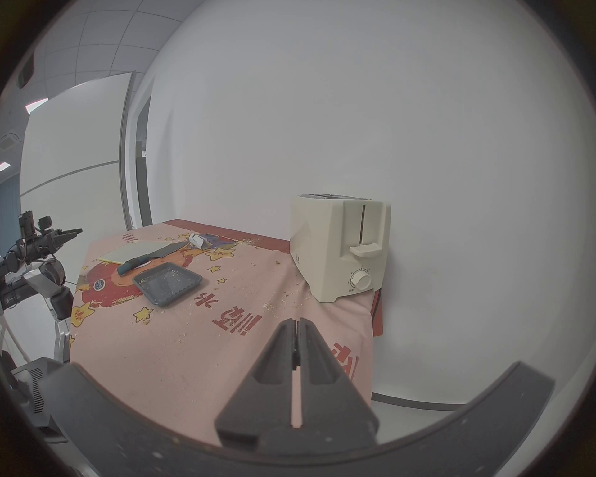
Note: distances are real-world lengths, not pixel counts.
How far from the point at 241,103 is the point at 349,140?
1.506 ft

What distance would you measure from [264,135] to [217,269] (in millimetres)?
446

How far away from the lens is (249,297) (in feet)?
0.843

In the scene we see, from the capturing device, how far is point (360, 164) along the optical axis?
36.9cm

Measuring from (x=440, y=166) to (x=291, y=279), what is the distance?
41.8 centimetres

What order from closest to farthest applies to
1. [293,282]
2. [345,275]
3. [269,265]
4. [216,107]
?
[345,275] → [293,282] → [269,265] → [216,107]

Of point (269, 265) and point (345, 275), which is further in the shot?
point (269, 265)

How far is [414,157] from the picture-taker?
0.300 metres

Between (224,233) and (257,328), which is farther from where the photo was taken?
(224,233)

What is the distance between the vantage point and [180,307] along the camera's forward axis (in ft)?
0.710

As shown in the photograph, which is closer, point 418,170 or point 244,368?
point 244,368

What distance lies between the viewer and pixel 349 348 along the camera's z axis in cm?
16.2

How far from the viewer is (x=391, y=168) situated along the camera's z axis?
334 millimetres

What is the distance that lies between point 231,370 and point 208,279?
211 millimetres

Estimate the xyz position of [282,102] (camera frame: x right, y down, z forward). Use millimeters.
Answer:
(-49, -431, 420)

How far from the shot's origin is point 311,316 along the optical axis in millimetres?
217

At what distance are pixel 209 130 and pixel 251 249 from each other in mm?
625

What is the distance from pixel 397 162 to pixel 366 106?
165 millimetres

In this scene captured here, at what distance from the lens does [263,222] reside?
577mm

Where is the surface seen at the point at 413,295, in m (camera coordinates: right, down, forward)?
(0.324, 0.161, 0.377)

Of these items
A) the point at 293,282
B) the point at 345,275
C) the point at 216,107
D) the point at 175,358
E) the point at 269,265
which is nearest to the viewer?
the point at 175,358

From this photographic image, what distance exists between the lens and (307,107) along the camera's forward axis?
1.275 ft

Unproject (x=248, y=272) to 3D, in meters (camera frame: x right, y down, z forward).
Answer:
(-0.107, 0.073, 0.335)
